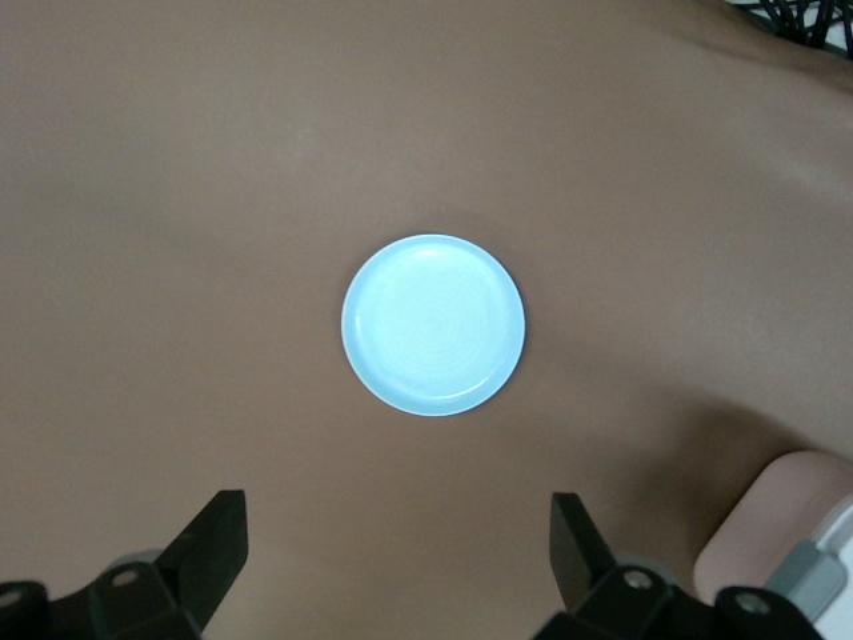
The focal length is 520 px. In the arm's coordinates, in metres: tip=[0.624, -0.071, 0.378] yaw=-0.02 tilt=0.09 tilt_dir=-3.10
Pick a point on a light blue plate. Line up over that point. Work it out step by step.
Light blue plate: pixel (433, 312)
Spot straight below the gripper: (455, 351)
Error right in the image ~ -0.021 m
Error up in the image ~ 0.041 m
Image right, in the arm's axes = (cos(yaw), sin(yaw)) = (cos(-0.02), sin(-0.02)) = (1.000, -0.020)
Image up, in the arm's axes = (-sin(yaw), cos(yaw)) = (0.020, 1.000)
Move = error right * image right + error up * image up = -0.021 * (1.000, -0.020) + 0.041 * (0.020, 1.000) = (-0.020, 0.041) m
New position = tip + move = (0.624, -0.071) + (-0.020, 0.041) = (0.604, -0.030) m
Distance to move = sqrt((-0.020)**2 + 0.041**2) = 0.046 m
Lined up already (within 0.02 m)? 0.046 >= 0.02, so no
